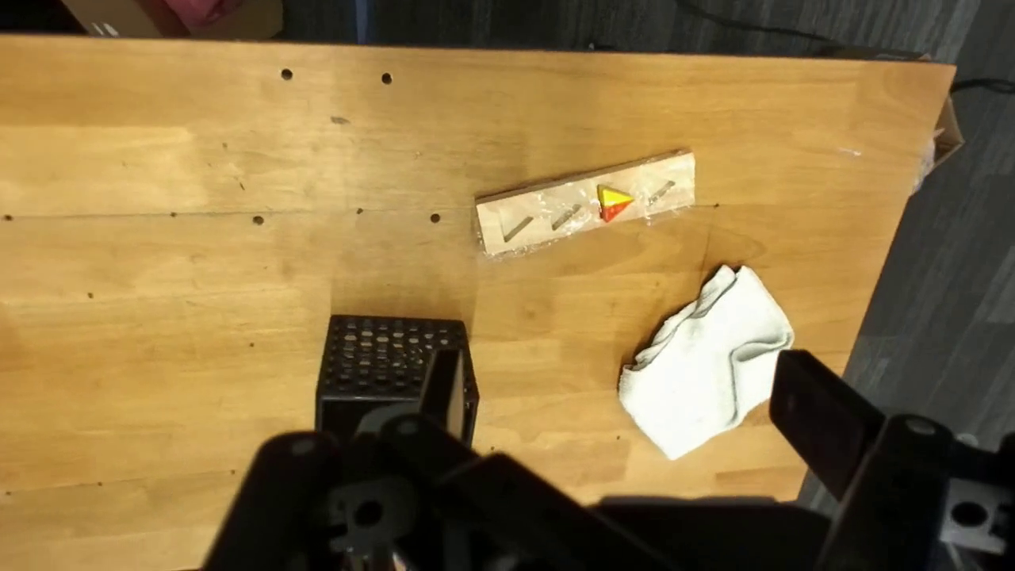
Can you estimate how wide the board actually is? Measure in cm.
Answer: 5.4 centimeters
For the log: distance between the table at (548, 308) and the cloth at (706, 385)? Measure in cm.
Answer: 22.6 centimeters
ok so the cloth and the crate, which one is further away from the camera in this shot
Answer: The cloth
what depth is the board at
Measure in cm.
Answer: 55.4 centimeters
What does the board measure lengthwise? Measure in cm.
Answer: 21.7 centimeters
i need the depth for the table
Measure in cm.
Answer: 62.4 centimeters
